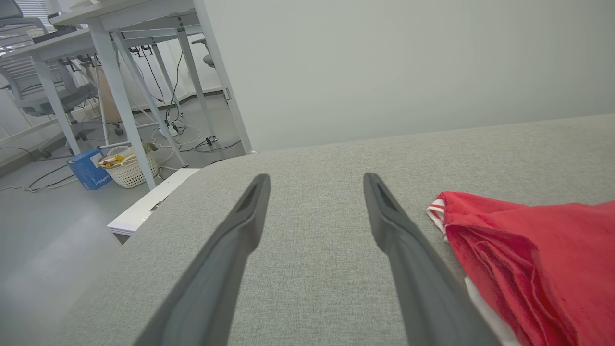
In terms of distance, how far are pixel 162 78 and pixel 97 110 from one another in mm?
778

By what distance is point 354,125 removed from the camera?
69.4 centimetres

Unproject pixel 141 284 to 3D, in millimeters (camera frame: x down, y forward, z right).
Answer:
(138, 260, -190)

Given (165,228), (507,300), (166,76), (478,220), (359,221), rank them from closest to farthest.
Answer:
(507,300), (478,220), (359,221), (165,228), (166,76)

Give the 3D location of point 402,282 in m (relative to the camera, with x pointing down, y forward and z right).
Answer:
(0.035, 0.068, 0.028)

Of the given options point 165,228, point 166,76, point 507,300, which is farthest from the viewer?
point 166,76

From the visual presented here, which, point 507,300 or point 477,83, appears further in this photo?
point 477,83

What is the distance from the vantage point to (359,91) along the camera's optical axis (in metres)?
0.64

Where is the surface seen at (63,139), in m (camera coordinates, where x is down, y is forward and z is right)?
(-0.254, 2.318, -2.545)

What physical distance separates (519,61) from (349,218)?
2.026ft

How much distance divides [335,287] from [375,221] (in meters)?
0.16

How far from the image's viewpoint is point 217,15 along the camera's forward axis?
0.59 metres

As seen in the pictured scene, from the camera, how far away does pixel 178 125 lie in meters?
2.19

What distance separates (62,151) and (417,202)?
3.24 m

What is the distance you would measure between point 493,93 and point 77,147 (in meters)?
2.10

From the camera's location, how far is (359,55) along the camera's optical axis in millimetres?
590

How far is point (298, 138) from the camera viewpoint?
74.6cm

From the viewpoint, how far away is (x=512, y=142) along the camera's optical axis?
353mm

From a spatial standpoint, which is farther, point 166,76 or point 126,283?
point 166,76

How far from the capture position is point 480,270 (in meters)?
0.18

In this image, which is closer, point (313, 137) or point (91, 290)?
point (91, 290)

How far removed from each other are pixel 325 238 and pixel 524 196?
0.745ft

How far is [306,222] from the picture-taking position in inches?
11.24
